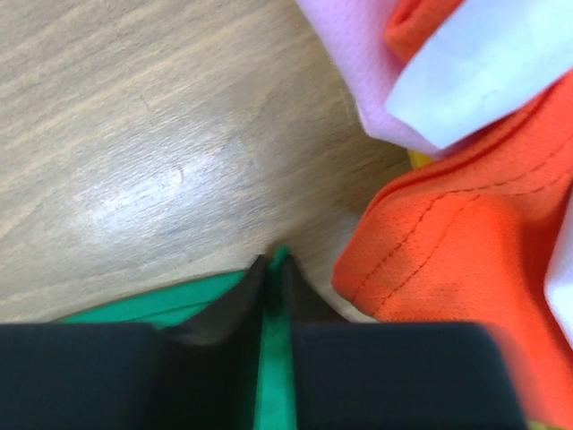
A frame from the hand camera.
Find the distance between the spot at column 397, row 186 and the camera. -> About 0.073 m
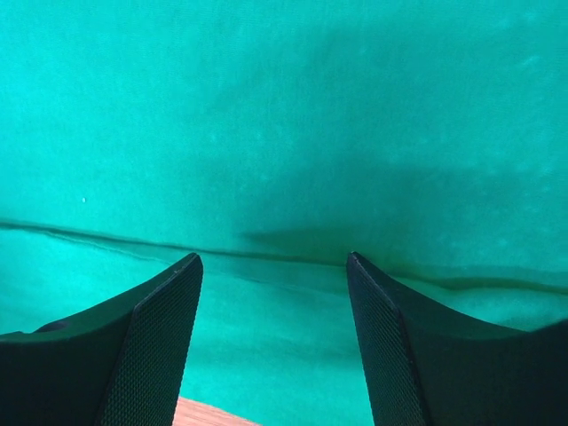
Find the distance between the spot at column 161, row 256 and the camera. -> About 0.192 m
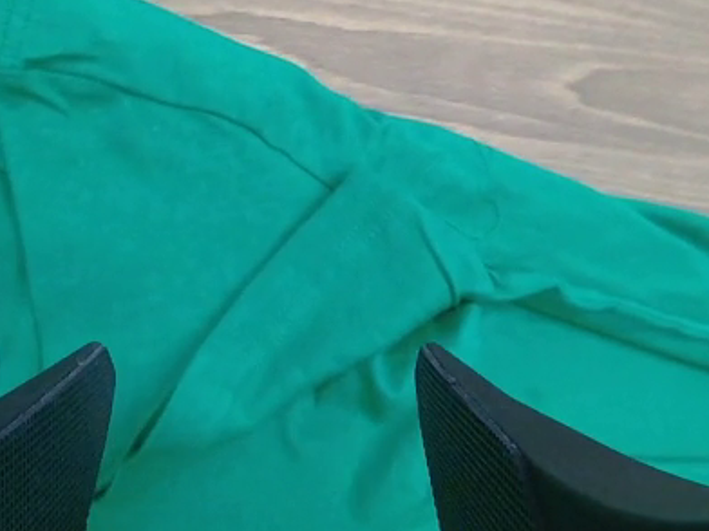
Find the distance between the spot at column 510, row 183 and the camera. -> About 0.319 m
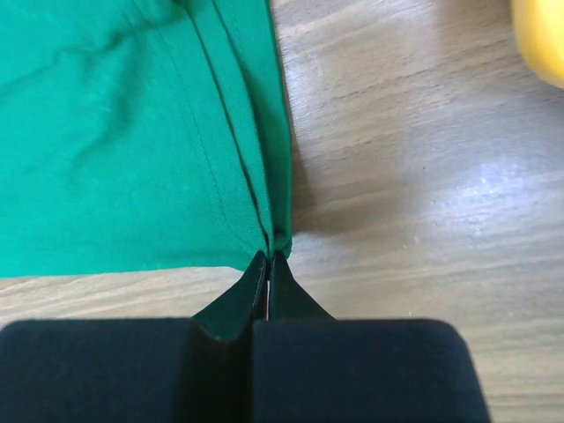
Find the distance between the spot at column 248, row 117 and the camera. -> About 0.146 m
